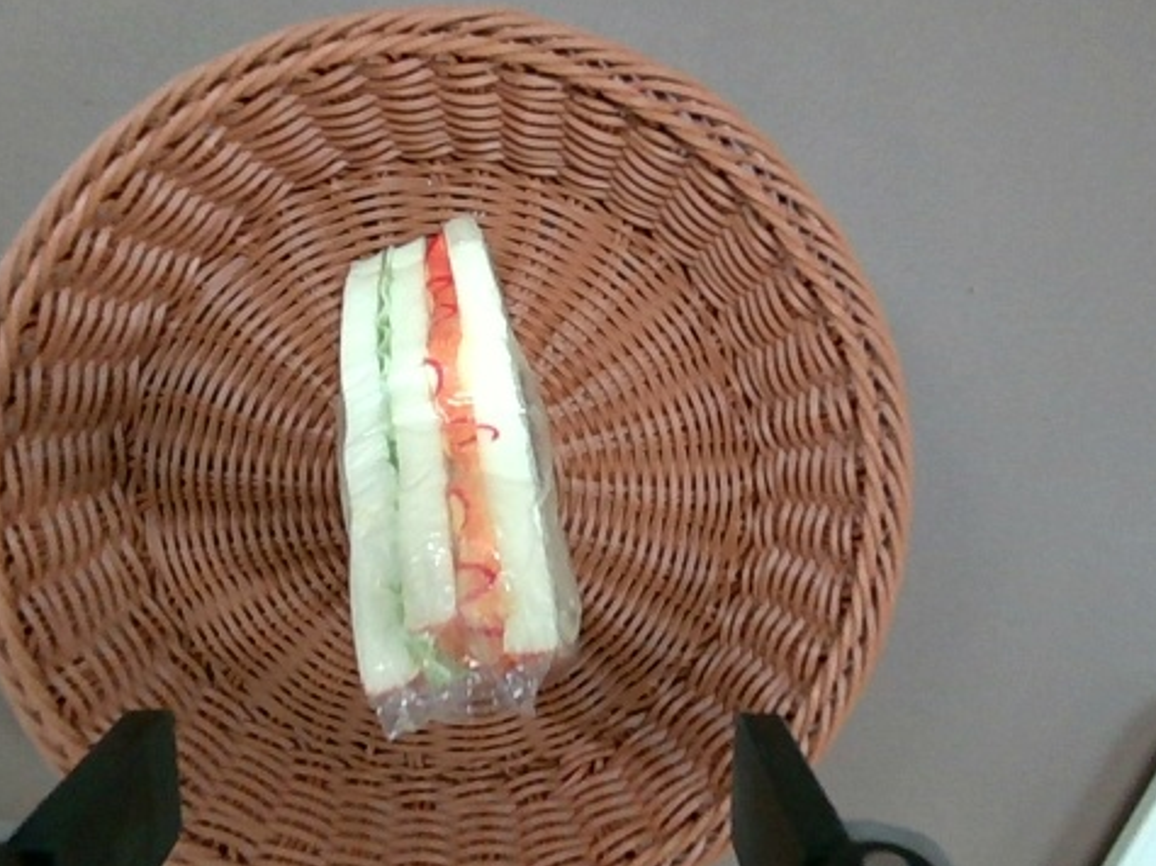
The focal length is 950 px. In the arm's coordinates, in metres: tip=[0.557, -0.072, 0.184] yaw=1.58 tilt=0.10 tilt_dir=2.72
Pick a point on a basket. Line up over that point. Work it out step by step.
Basket: pixel (721, 317)
Where the gripper would land: (468, 632)
Offset right in the image ≈ 0.087 m
Offset up in the image ≈ 0.077 m
Image right, in the arm's axes = (cos(yaw), sin(yaw)) = (cos(1.58), sin(1.58)) = (-0.009, 1.000)
Image up, in the arm's axes = (-sin(yaw), cos(yaw)) = (-1.000, -0.009)
Move = offset right × image right + offset up × image up = 0.087 × (-0.009, 1.000) + 0.077 × (-1.000, -0.009) = (-0.078, 0.086) m
Goal = tip + move = (0.557, -0.072) + (-0.078, 0.086) = (0.479, 0.014) m
Length of the move = √((-0.078)² + 0.086²) = 0.116 m
Already lined up (within 0.02 m)? 0.116 ≥ 0.02, so no
